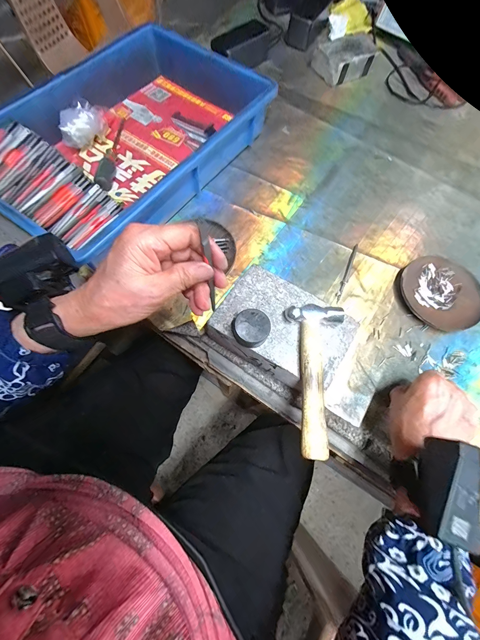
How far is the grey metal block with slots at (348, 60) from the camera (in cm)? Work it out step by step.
Edge pixels: (311, 60), (373, 60)
Actual size parallel to the image plane ≈ 13.3 cm
Size in pixels = 373 - 311 = 62 px
Focal length ≈ 260 px
Depth = focal length × actual size / size in pixels = 260 × 13.3 / 62 = 55.8 cm
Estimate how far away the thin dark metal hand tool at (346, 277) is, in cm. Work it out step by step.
Edge pixels: (357, 243), (336, 304)
Actual size parallel to the image plane ≈ 9.5 cm
Size in pixels = √((357 - 336)² + (304 - 243)²) = 65 px
Depth = focal length × actual size / size in pixels = 260 × 9.5 / 65 = 38.0 cm
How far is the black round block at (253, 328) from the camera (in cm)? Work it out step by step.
Edge pixels: (231, 328), (271, 328)
Actual size parallel to the image plane ≈ 4.3 cm
Size in pixels = 271 - 231 = 40 px
Depth = focal length × actual size / size in pixels = 260 × 4.3 / 40 = 27.9 cm
